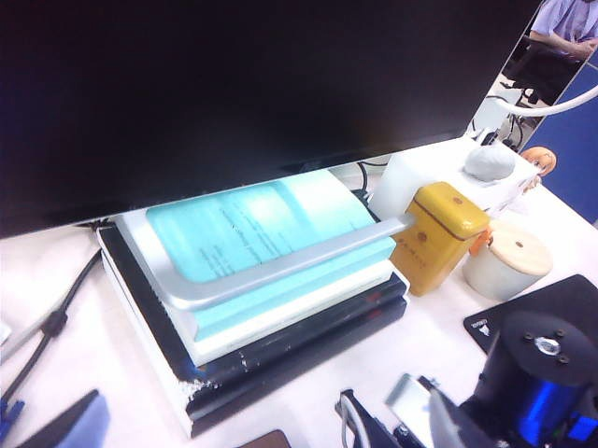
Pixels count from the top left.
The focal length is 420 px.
- the spot at [344, 88] depth from viewpoint: 35cm
- the spot at [199, 392] distance to camera: 35cm
- the spot at [21, 165] depth value: 23cm
- estimated depth of the spot at [556, 73]: 305cm
- the spot at [221, 426] z distance from camera: 38cm
- straight-line distance the spot at [521, 373] to the spot at [556, 73]: 344cm
